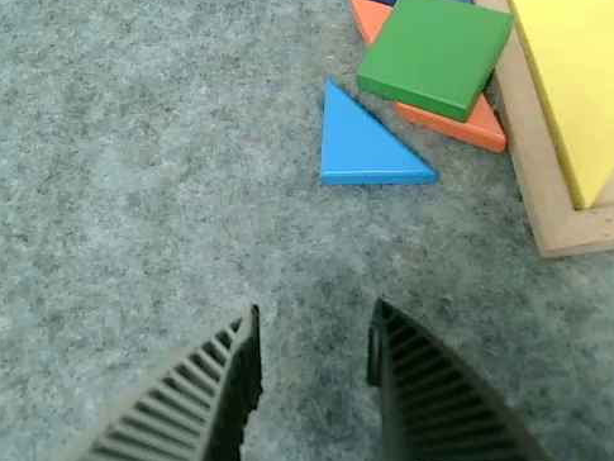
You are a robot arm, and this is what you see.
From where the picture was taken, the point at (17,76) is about 0.190m away.
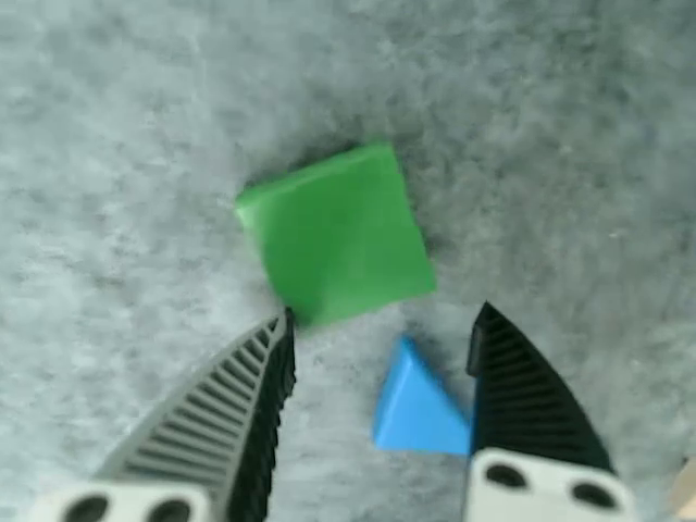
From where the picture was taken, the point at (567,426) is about 0.084m away.
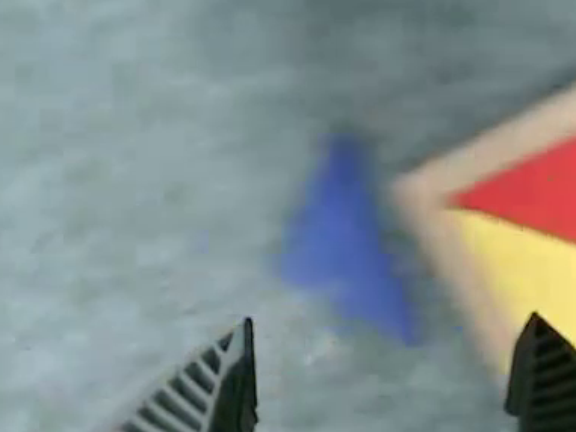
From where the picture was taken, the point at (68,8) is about 0.196m away.
